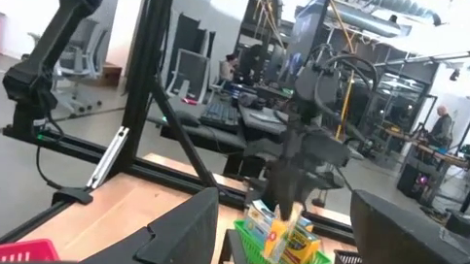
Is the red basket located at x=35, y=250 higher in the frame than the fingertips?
no
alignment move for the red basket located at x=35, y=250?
left 27.2 centimetres; down 18.5 centimetres
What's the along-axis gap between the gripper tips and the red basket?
19.8 centimetres
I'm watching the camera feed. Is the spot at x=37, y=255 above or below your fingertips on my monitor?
below
